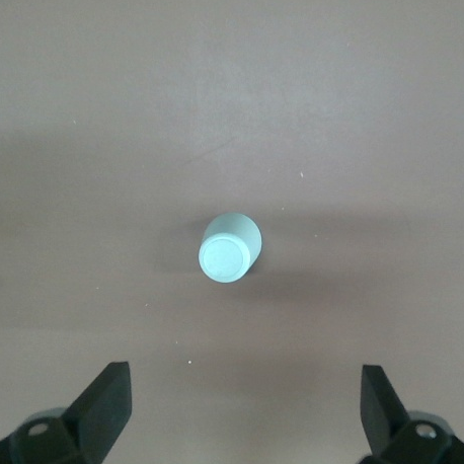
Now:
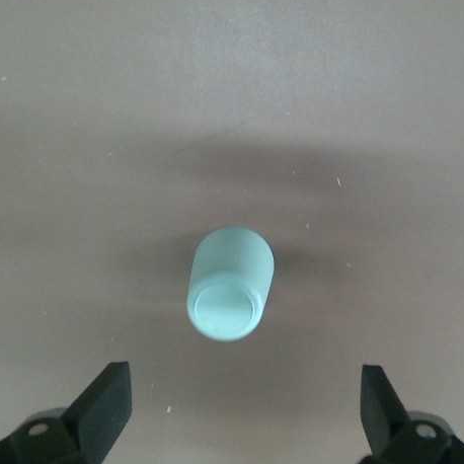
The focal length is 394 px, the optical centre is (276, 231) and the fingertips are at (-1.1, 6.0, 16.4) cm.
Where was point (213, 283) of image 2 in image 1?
[217, 240]
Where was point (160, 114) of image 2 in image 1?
[175, 136]
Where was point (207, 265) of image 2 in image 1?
[212, 232]
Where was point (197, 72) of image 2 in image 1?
[199, 108]
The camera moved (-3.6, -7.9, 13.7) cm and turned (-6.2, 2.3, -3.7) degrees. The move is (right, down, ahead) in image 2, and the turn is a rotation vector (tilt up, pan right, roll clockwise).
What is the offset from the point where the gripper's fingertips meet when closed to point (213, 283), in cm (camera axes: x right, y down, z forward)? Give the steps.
In image 1: (217, 240)
Lens distortion: small
Without the rotation = (217, 240) rotated by (6.2, -2.3, 3.7) degrees = (201, 193)
Disparity in y = 193 - 283 = -90 px
Pixels from centre = 193 - 231 = -38 px
Depth = (focal length * move down - pixels from centre * move ahead) / disparity = (394 * (-7.9) - (-38) * 13.7) / (-90) = (-3112.6 - (-520.6)) / (-90) = -2592 / (-90) = 28.8 cm
Right of the camera = (x - centre x) * depth / focal length = (213 - 276) * 28.8 / 394 = -4.6 cm
Down from the camera = (y - centre y) * depth / focal length = (283 - 231) * 28.8 / 394 = 3.8 cm
Offset = (right, down, depth) - fingertips = (-4.6, 3.8, 28.8) - (-1.1, 6.0, 16.4) = (-3.5, -2.2, 12.4) cm
Between the fingers? no
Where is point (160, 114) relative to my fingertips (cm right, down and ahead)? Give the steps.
In image 1: (175, 136)
Lens distortion: small
Without the rotation = (175, 136) rotated by (6.2, -2.3, 3.7) degrees = (162, 81)
Disparity in y = 81 - 114 = -33 px
Pixels from centre = 81 - 231 = -150 px
Depth = (focal length * move down - pixels from centre * move ahead) / disparity = (394 * (-7.9) - (-150) * 13.7) / (-33) = (-3112.6 - (-2055)) / (-33) = -1057.6 / (-33) = 32.0 cm
Right of the camera = (x - centre x) * depth / focal length = (160 - 276) * 32.0 / 394 = -9.4 cm
Down from the camera = (y - centre y) * depth / focal length = (114 - 231) * 32.0 / 394 = -9.5 cm
Offset = (right, down, depth) - fingertips = (-9.4, -9.5, 32.0) - (-1.1, 6.0, 16.4) = (-8.3, -15.5, 15.6) cm
Between the fingers? no
